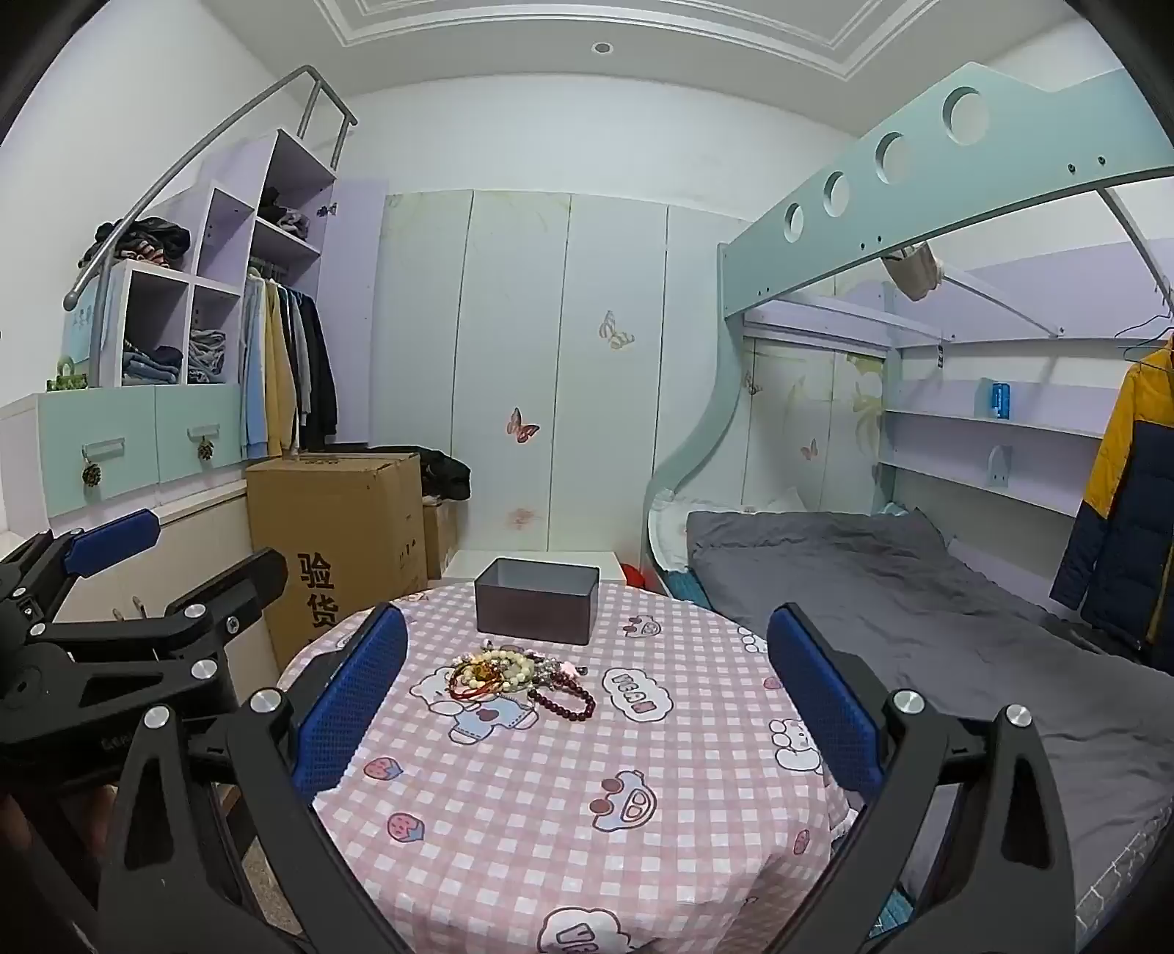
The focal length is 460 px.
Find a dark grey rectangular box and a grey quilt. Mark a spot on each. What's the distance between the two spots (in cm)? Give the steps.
Dark grey rectangular box: pixel (523, 597), depth ≈ 51.6 cm
Grey quilt: pixel (882, 588), depth ≈ 106.7 cm
Gap across the image ≈ 93.3 cm
Depth gap = 106.7 - 51.6 = 55.1 cm
Straight-line distance = √(gap across the image² + depth gap²) = √(93.3² + 55.1²) = 108.4 cm
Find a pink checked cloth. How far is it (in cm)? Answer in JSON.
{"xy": [679, 820], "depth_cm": 25.4}
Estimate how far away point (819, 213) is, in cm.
88.7
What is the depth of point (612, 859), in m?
0.22
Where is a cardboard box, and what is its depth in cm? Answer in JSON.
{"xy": [344, 521], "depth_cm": 99.8}
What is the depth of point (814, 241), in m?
0.94
